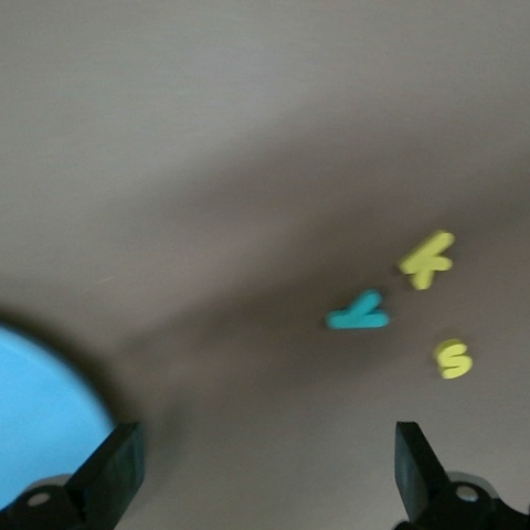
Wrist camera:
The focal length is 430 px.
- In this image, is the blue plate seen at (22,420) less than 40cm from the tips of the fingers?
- yes
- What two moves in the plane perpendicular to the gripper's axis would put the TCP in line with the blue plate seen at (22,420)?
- left: 15.7cm / down: 3.8cm
